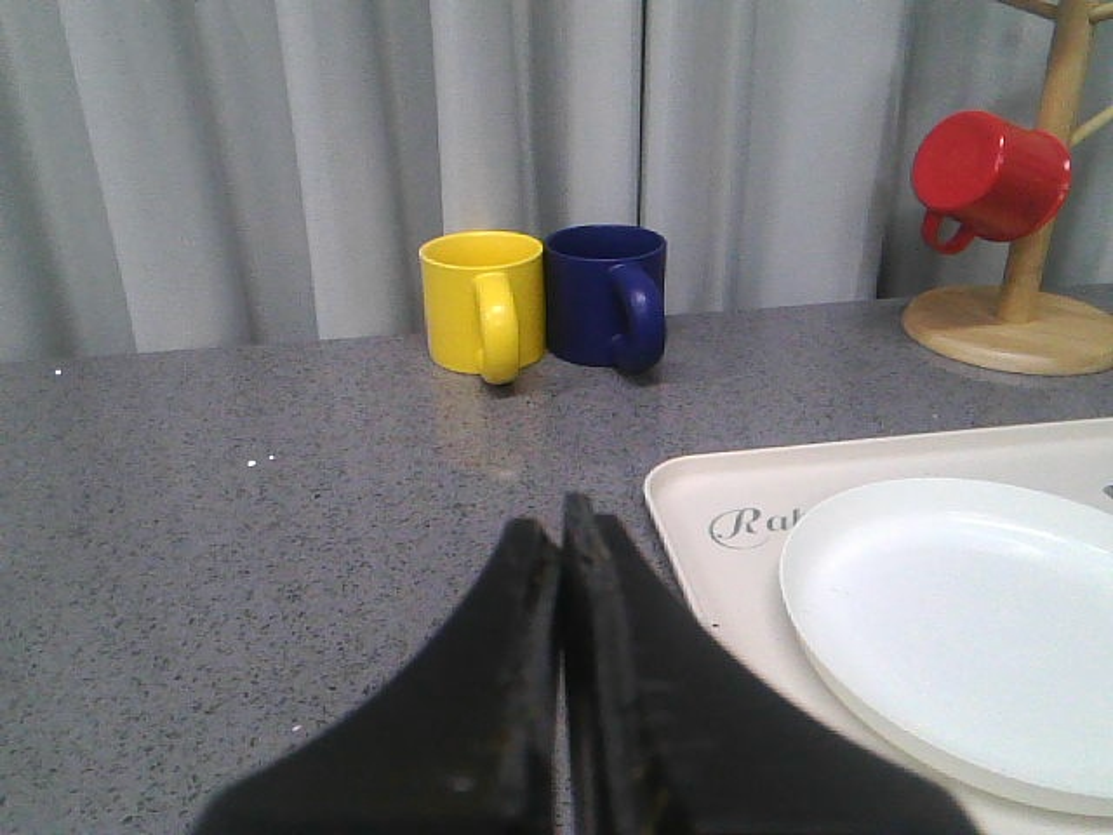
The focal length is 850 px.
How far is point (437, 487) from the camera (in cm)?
47.4
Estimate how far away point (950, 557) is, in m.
0.404
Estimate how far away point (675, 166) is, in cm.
64.1
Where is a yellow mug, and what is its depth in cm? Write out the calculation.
Location: (480, 277)
Opposite edges: (425, 309), (543, 304)
Size in the image = √((543 - 425)² + (309 - 304)²) = 118 px
Actual size ≈ 8.4 cm
Distance = focal length × actual size / size in the image = 850 × 8.4 / 118 = 60.5 cm
